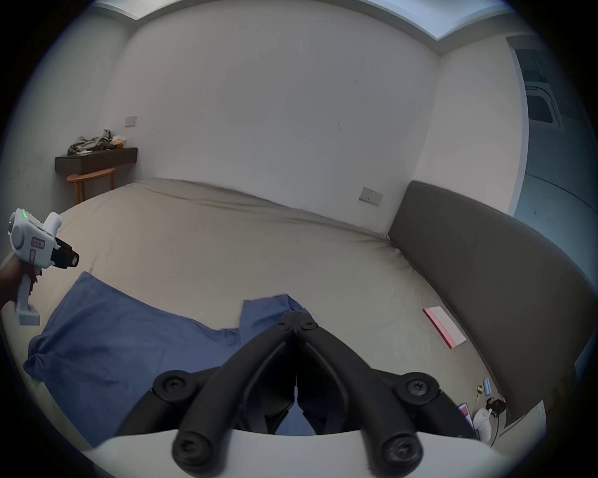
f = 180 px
<question>What's the distance to the spot at pixel (222, 98) from the camera position? No need to be exact.</question>
<answer>892 mm</answer>
<question>Which is more close to camera, the spot at pixel (367, 114) or the spot at pixel (315, 309)?</question>
<answer>the spot at pixel (315, 309)</answer>
<question>What's the camera's distance to the spot at pixel (330, 117)? No need to be exact.</question>
<answer>980 mm</answer>
<question>Under 200 mm from the camera, the spot at pixel (334, 327)? Return a boolean.</question>
<answer>false</answer>
<question>I'd like the distance from the camera to the spot at pixel (245, 174). No need to be exact.</question>
<answer>1141 mm</answer>
<question>Range to the spot at pixel (361, 106)? No need to be exact.</question>
<answer>937 mm</answer>
<question>how far the spot at pixel (361, 106) from the spot at pixel (330, 117)
No need to be exact.</question>
<answer>241 mm</answer>
